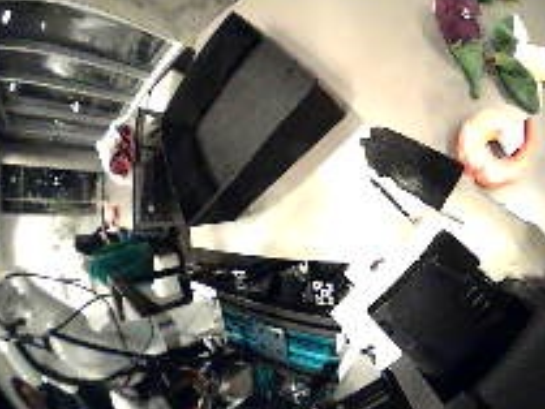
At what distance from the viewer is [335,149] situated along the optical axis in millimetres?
352

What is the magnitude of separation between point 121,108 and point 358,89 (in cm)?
548.6

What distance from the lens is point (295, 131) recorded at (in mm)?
303

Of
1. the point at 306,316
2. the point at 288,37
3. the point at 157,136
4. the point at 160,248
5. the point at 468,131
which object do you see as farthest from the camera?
the point at 157,136

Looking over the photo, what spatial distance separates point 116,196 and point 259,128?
7.017 ft

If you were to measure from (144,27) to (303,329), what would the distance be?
225.3cm

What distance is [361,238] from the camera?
331 millimetres

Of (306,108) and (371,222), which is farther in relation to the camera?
(371,222)

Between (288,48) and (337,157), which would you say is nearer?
(337,157)

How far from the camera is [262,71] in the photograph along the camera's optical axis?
1.447 feet

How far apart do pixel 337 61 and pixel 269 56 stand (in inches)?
7.66

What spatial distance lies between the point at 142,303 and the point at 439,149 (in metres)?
1.076

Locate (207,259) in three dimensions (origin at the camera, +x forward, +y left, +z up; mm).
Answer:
(1751, 595, -505)

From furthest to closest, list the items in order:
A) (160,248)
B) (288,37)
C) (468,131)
1. (160,248)
2. (288,37)
3. (468,131)

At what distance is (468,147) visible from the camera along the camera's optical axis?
0.604 ft

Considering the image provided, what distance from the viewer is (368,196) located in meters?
0.318

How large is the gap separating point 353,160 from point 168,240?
2419 mm

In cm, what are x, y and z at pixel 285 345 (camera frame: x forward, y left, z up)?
(37.2, -2.0, -30.1)

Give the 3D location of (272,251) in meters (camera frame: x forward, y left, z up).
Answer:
(0.462, 0.001, -0.111)

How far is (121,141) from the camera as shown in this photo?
1.331 meters

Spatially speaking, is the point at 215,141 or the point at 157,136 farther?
the point at 157,136

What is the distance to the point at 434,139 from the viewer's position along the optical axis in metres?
0.239

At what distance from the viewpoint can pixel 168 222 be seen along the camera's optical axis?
150.4cm
